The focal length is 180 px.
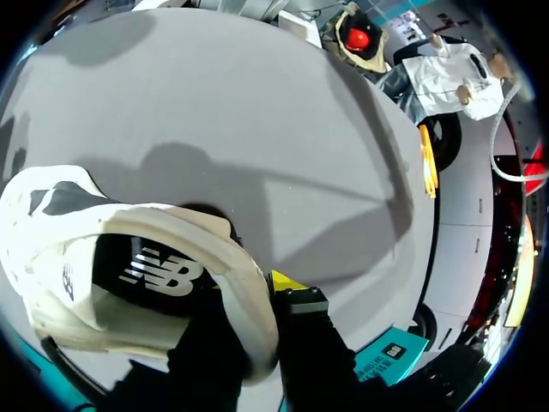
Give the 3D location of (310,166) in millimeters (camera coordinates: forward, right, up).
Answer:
(207, 49, 46)

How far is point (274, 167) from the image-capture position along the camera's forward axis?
0.19m

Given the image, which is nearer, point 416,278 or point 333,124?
point 333,124

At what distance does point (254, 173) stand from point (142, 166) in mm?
109

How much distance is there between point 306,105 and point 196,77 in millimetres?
140

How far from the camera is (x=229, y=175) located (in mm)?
168

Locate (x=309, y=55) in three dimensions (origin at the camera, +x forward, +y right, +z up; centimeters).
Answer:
(21.7, 6.7, 24.6)

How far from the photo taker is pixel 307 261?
0.674 feet

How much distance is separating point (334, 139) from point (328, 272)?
18.0 centimetres

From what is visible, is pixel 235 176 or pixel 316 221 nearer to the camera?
pixel 235 176

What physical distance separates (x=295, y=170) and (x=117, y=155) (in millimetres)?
188

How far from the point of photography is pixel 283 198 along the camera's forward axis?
192mm

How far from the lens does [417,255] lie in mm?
388

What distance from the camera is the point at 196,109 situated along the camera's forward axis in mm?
152

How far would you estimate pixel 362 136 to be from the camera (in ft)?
0.84

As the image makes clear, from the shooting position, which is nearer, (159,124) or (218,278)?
(218,278)

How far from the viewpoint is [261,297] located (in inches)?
2.69
